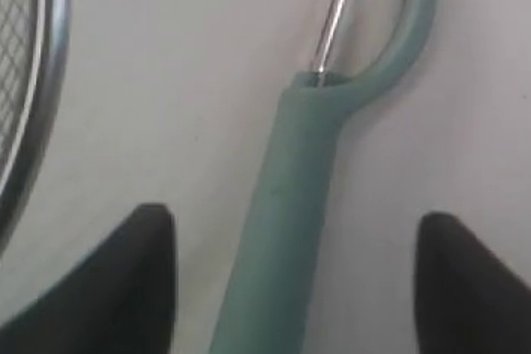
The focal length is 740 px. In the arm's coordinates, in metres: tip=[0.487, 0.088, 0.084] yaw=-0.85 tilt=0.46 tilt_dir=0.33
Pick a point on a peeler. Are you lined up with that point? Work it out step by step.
Peeler: at (288, 227)
Spot straight below the gripper: (245, 221)
Offset right in the image ~ 0.009 m
Offset up in the image ~ -0.002 m
Image right, in the arm's axes = (cos(yaw), sin(yaw)) = (cos(-0.85), sin(-0.85)) = (0.660, -0.751)
Image up, in the arm's axes = (-sin(yaw), cos(yaw)) = (0.751, 0.660)
Move = offset right * image right + offset up * image up = 0.009 * (0.660, -0.751) + (-0.002) * (0.751, 0.660) = (0.004, -0.008) m
Goal = tip + move = (0.487, 0.088) + (0.004, -0.008) = (0.491, 0.080) m
Distance to move = sqrt(0.004**2 + (-0.008)**2) = 0.009 m
Lined up (within 0.02 m)? 0.009 < 0.02, so yes
